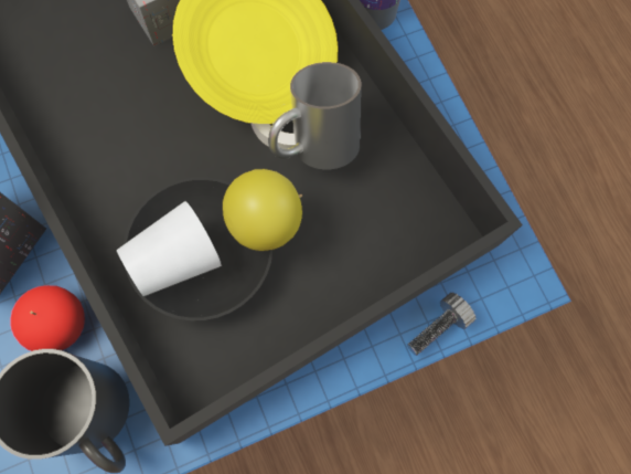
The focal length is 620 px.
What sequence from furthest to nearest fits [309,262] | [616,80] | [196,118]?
[616,80], [196,118], [309,262]

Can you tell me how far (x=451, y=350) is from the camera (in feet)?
2.156

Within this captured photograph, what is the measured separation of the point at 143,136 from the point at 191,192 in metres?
0.102

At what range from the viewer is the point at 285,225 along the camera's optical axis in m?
0.581

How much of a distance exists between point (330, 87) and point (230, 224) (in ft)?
0.604

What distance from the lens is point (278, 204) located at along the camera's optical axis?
1.881 ft

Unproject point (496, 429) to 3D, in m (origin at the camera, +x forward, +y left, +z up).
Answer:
(1.278, -0.374, -0.396)

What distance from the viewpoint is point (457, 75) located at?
1512 mm

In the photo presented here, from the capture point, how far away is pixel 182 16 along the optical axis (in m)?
0.662

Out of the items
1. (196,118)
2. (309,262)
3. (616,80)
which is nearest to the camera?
(309,262)

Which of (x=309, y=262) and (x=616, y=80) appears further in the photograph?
(x=616, y=80)

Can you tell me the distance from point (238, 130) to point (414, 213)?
0.222 metres

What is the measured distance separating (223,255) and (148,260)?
0.107 m

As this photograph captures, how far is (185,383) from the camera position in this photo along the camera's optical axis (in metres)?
0.635

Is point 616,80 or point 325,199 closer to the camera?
point 325,199

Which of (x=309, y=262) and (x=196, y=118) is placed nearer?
(x=309, y=262)

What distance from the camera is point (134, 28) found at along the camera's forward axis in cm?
75.2

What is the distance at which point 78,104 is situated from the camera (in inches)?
28.38

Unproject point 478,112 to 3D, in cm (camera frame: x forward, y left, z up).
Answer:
(148.6, -38.7, 29.7)

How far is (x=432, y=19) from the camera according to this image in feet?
5.102

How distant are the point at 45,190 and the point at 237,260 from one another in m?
0.206

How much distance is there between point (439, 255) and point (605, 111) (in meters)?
1.039

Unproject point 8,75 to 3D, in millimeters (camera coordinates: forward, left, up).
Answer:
(728, 359, 188)
